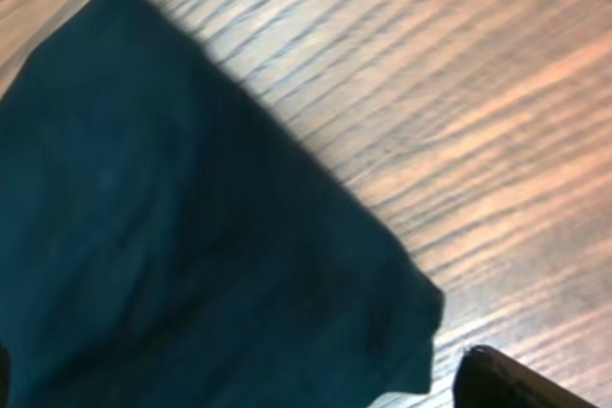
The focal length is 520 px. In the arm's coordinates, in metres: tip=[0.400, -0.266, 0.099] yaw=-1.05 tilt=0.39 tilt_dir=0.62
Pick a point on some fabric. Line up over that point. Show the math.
Fabric: at (137, 237)
Spot straight below the gripper: (246, 251)
Gap right in the picture ≈ -0.042 m
Gap up in the picture ≈ 0.005 m
Picture right, in the arm's axes = (cos(yaw), sin(yaw)) = (cos(-1.05), sin(-1.05)) = (0.498, -0.867)
Picture up, in the arm's axes = (-sin(yaw), cos(yaw)) = (0.867, 0.498)
Move = gap right × picture right + gap up × picture up = -0.042 × (0.498, -0.867) + 0.005 × (0.867, 0.498) = (-0.017, 0.039) m
Target = tip + move = (0.400, -0.266) + (-0.017, 0.039) = (0.383, -0.227) m
Distance to move = √((-0.017)² + 0.039²) = 0.043 m
Already lined up (within 0.02 m)? 0.043 ≥ 0.02, so no
